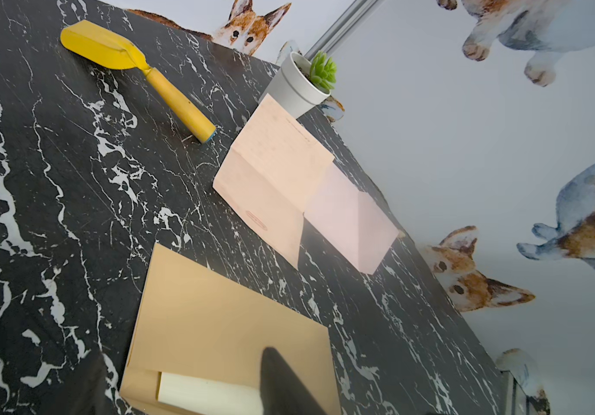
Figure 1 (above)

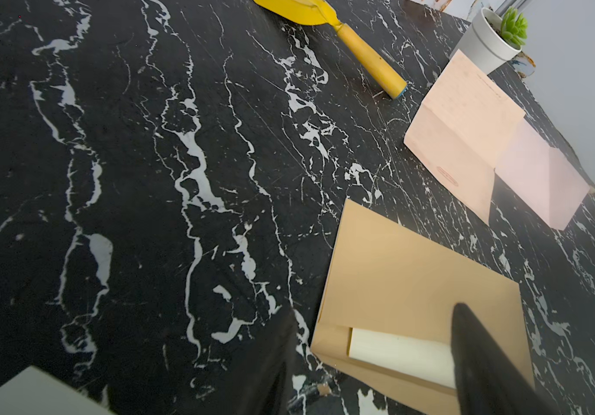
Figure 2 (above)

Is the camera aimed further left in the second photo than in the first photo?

yes

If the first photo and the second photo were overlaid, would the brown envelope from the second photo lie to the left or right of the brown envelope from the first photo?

right

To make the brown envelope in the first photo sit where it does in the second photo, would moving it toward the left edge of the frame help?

no

